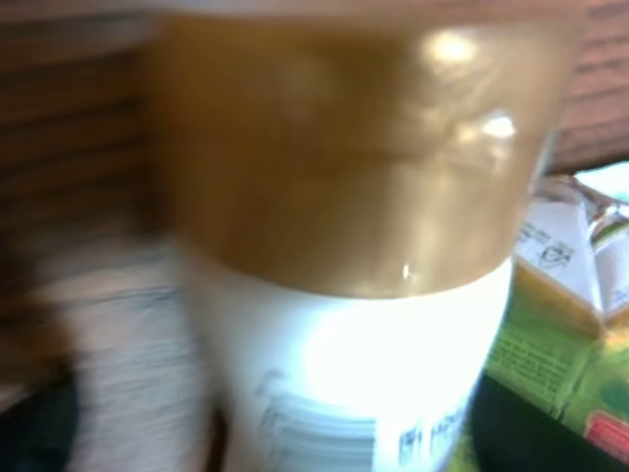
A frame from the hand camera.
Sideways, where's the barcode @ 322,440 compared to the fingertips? Laterally, the barcode @ 322,440 lies away from the gripper tips by 0.012 meters to the right.
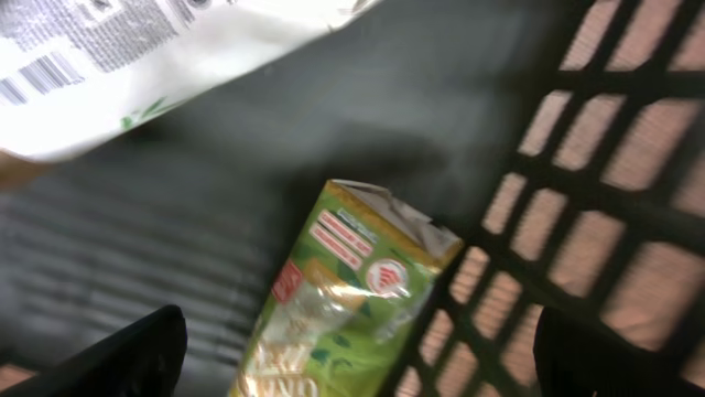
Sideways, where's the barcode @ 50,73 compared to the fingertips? Laterally, the barcode @ 50,73 lies away from the gripper tips by 0.105 meters to the left.
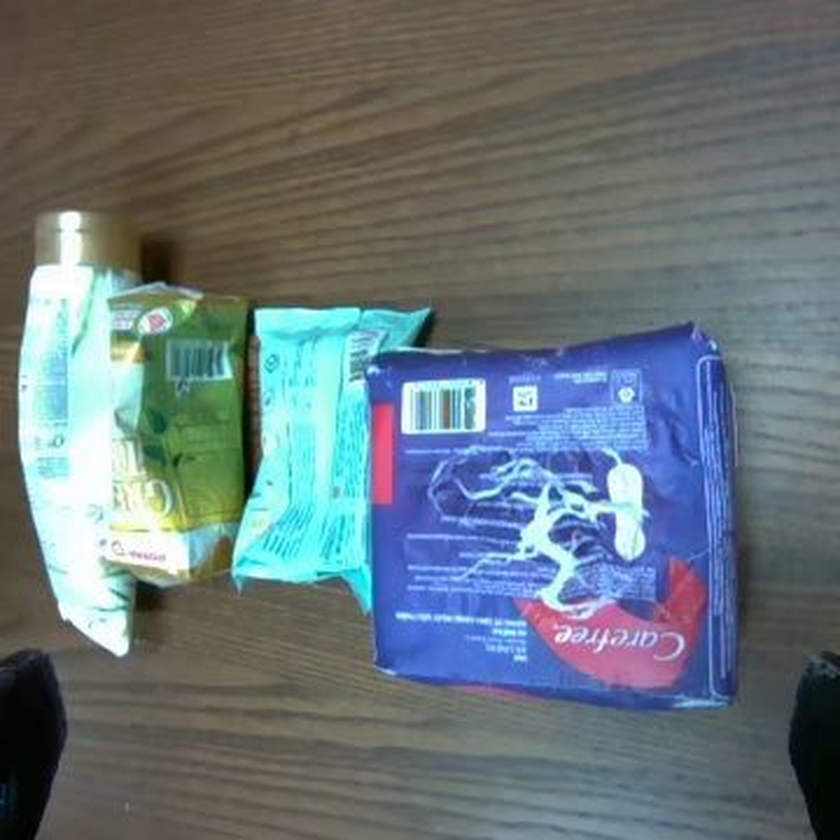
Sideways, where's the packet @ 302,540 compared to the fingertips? Laterally, the packet @ 302,540 lies away from the gripper tips by 0.053 meters to the left.
